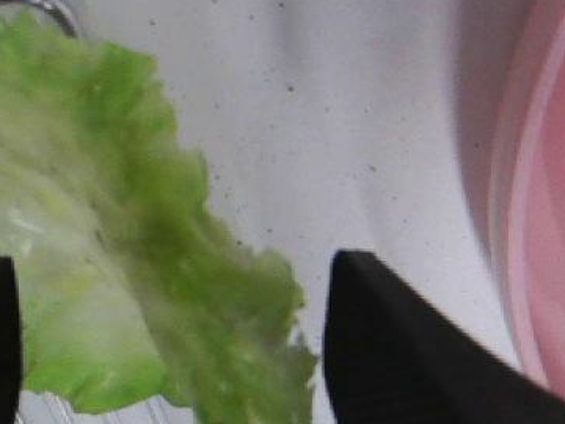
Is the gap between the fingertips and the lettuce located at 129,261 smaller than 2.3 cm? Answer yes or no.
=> Yes
